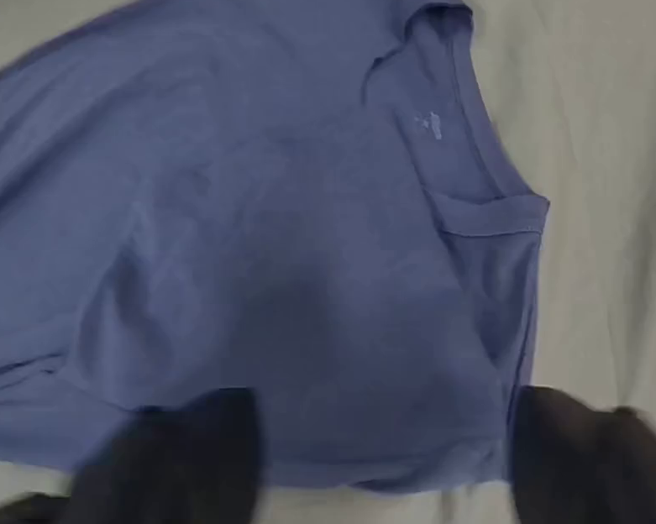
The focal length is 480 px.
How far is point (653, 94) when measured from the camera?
24.1cm

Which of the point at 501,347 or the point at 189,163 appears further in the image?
the point at 189,163

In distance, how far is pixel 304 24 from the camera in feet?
1.175

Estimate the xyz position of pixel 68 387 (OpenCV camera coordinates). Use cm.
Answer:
(-15.1, 7.6, 24.9)

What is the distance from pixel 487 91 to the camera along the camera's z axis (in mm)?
277

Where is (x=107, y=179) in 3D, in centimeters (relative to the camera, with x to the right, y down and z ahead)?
(-16.7, -5.8, 33.4)

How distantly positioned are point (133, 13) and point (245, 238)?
1.221 ft

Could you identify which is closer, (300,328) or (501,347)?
(501,347)

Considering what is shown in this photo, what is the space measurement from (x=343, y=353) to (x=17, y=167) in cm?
36.4

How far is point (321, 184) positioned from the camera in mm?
272

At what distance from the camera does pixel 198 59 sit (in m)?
0.375

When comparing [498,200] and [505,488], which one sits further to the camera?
[498,200]

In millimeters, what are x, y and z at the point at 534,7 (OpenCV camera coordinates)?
(156, -192, 303)

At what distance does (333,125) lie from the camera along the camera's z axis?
294 mm

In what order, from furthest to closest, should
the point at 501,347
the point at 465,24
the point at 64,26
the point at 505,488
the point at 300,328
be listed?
the point at 64,26
the point at 465,24
the point at 300,328
the point at 501,347
the point at 505,488

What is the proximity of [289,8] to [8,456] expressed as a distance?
40.0 centimetres

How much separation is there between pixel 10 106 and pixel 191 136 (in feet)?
0.999

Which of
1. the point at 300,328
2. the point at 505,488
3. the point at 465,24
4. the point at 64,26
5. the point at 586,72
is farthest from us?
the point at 64,26

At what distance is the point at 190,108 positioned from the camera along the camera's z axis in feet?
1.130

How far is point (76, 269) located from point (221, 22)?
0.842 feet

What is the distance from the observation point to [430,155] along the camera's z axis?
26.1 cm

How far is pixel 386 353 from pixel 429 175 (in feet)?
0.337

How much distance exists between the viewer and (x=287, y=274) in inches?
9.65
